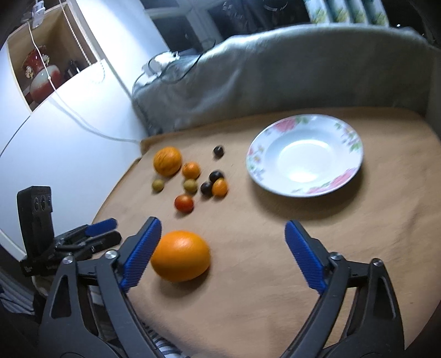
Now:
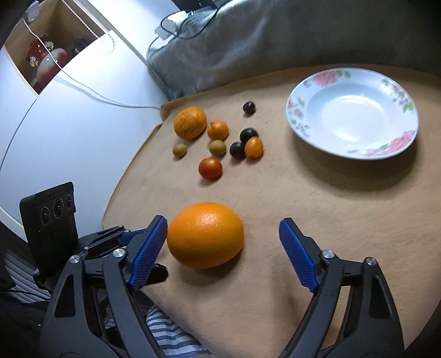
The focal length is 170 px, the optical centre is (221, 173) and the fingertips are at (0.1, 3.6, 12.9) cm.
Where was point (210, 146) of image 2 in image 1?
[184, 184]
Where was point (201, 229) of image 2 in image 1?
[178, 249]
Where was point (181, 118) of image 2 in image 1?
[160, 156]
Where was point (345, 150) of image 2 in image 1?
[290, 190]
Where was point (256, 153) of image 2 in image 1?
[221, 192]
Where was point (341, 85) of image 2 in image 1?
[298, 131]
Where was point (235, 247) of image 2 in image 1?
[204, 265]
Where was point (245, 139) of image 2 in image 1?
[213, 180]
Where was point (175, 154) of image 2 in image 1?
[153, 189]
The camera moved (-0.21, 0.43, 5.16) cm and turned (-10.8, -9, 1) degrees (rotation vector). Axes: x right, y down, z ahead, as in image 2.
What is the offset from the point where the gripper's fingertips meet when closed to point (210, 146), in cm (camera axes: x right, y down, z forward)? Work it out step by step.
Match in image 1: (184, 184)
Lens distortion: small
Corrected for the turn = (184, 184) rotated by (10.8, 9, -1) degrees = (211, 152)
Shift in y = 152 - 146 = 6 px, too small to triangulate
Depth ≈ 26.0 cm
Right of the camera ≈ -1.8 cm
Down from the camera ≈ -4.3 cm
Offset = (right, down, depth) - fingertips = (-1.8, -4.3, 26.0) - (0.1, 3.6, 12.9) = (-1.9, -7.9, 13.1) cm
Would the fingertips close on that exact spot? no
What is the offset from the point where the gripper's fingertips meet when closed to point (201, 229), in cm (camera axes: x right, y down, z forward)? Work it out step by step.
Match in image 1: (178, 249)
Lens distortion: too large to triangulate
Depth ≈ 13.3 cm
Right of the camera ≈ -1.7 cm
Down from the camera ≈ 4.5 cm
Offset = (right, down, depth) - fingertips = (-1.7, 4.5, 13.3) - (0.1, 3.6, 12.9) = (-1.8, 0.9, 0.4) cm
Would the fingertips close on that exact spot? yes
